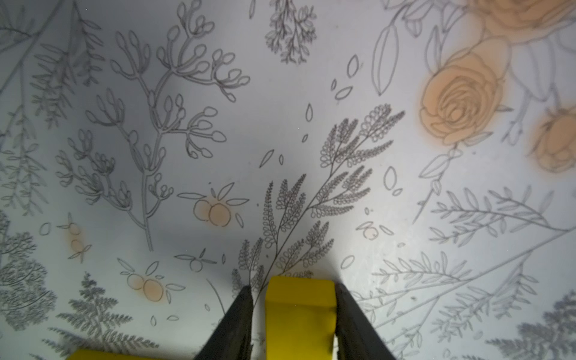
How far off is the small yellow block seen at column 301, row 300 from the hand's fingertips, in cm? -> 1.3
